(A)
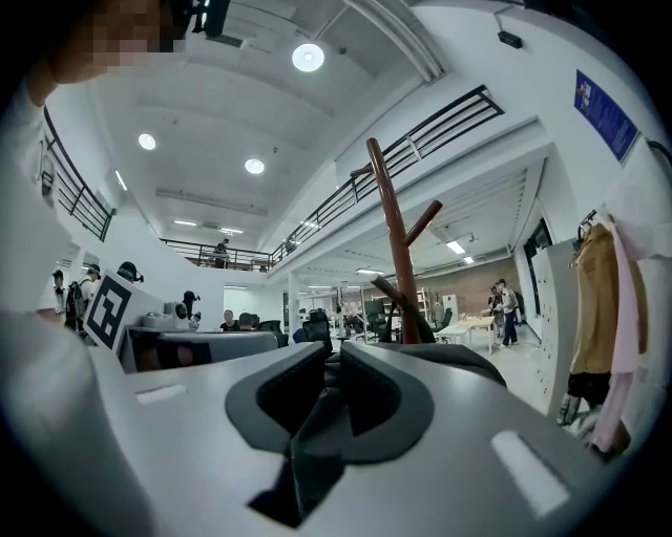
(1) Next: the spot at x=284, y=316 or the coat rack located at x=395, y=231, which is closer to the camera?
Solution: The coat rack located at x=395, y=231.
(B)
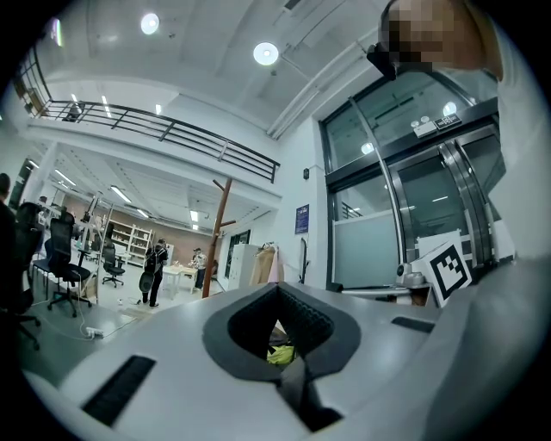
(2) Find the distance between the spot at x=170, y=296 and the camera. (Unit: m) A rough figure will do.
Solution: 2.7 meters.
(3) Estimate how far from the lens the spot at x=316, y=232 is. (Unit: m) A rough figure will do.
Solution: 1.7 meters.
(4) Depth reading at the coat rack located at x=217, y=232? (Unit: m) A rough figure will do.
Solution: 0.7 meters.
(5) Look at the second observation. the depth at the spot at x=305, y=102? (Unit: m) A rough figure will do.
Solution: 2.4 meters.
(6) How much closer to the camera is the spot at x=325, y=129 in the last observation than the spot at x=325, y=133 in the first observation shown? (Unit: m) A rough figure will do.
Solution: 1.1 meters.
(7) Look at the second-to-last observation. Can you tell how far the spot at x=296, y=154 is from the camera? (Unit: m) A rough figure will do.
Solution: 4.4 meters.
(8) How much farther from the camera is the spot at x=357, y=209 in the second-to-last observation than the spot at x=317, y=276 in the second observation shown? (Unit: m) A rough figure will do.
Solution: 0.8 meters.
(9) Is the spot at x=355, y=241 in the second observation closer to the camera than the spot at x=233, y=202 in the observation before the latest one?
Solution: Yes.
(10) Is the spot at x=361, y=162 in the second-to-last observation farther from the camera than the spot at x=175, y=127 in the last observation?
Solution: Yes.
